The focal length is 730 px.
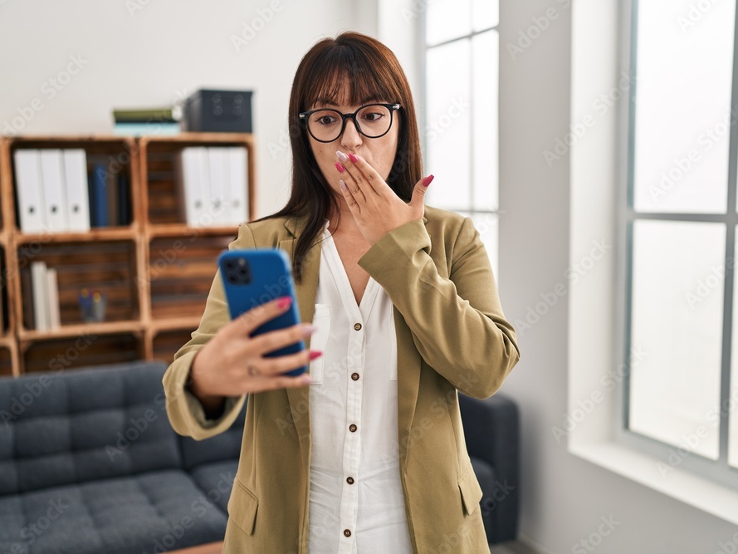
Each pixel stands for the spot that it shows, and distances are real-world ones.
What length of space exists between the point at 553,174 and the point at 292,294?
6.08 feet

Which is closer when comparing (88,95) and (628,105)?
(628,105)

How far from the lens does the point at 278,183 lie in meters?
3.74

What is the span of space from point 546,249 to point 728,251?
63 cm

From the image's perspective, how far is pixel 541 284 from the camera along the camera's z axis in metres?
2.57

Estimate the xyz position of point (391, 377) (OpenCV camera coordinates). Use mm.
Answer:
(34, 152, 1104)

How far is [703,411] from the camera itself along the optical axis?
7.13 ft

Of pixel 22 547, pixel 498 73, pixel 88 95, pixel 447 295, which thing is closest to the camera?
pixel 447 295

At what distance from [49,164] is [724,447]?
2735mm

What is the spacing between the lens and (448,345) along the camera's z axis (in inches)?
40.1

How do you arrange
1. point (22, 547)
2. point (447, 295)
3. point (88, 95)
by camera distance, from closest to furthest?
point (447, 295), point (22, 547), point (88, 95)

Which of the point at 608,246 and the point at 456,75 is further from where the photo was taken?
the point at 456,75

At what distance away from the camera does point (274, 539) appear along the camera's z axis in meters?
1.10

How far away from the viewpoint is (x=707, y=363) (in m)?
2.14

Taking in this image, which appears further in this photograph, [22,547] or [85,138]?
[85,138]

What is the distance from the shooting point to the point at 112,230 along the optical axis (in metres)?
3.22

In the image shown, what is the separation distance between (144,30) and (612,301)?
96.0 inches

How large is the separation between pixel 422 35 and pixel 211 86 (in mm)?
1080

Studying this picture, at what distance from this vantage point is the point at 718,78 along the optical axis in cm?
207

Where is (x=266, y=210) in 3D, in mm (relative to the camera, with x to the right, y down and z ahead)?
(-528, -343, 3766)

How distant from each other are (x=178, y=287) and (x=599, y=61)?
2292mm

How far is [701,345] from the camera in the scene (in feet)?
7.09

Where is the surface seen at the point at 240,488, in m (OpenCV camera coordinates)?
(-0.20, 0.33, 1.14)
